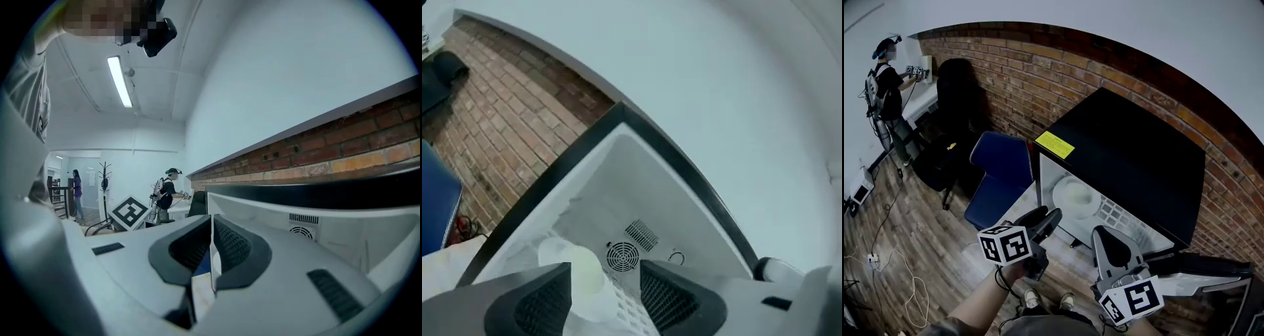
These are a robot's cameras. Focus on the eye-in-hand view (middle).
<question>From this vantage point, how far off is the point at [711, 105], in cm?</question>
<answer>55.6 cm.</answer>
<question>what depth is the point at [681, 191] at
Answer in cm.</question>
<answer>16.8 cm.</answer>
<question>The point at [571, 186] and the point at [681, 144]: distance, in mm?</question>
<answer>422 mm.</answer>
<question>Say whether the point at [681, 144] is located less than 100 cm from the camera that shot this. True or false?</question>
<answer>True.</answer>
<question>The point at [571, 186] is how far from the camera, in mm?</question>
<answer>160 mm.</answer>
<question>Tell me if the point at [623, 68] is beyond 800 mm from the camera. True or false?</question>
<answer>False.</answer>
